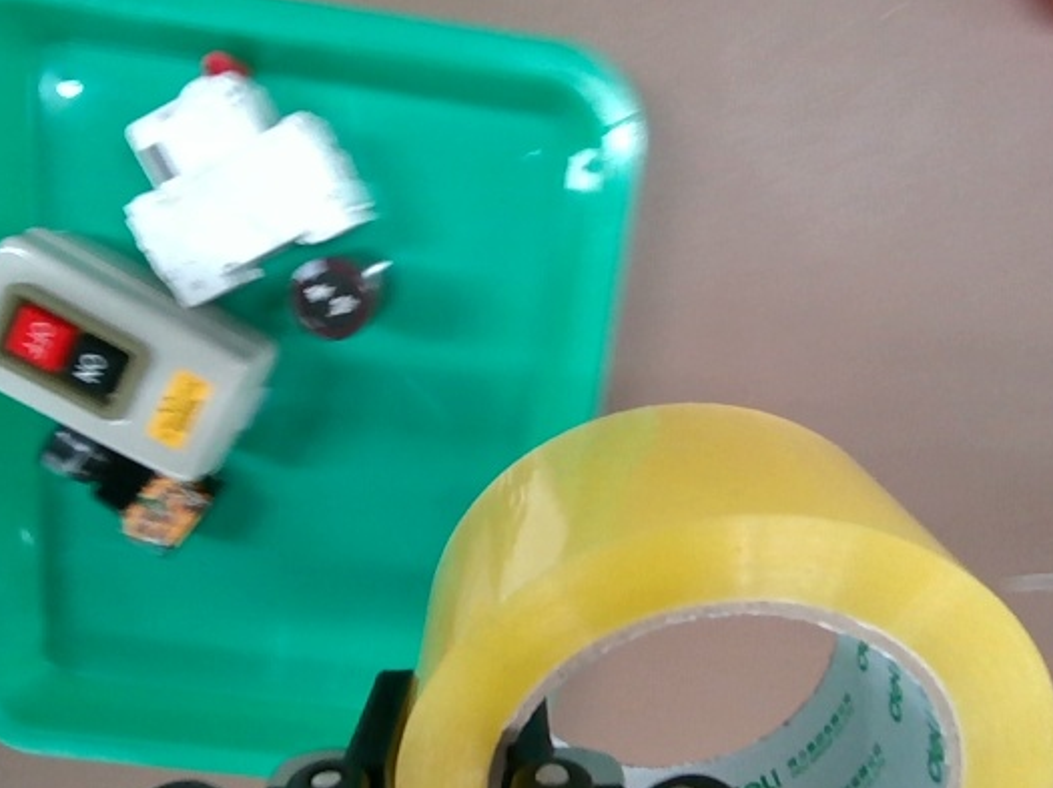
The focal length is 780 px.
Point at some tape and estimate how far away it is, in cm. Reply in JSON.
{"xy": [656, 518], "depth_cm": 11.8}
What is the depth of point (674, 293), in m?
0.330
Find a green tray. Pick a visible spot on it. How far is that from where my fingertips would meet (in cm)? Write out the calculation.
Where the fingertips would meet: pixel (460, 715), depth ≈ 16.4 cm
Green tray: pixel (229, 652), depth ≈ 37.4 cm
Forward = object depth - fingertip depth = 37.4 - 16.4 = 21.0 cm
Right of the fingertips ≈ -12.5 cm
Down from the fingertips ≈ 5.0 cm
Total distance = √(forward² + right² + down²) = √(21.0² + (-12.5)² + 5.0²) = 24.9 cm
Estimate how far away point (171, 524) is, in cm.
32.4
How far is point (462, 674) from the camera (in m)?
0.123
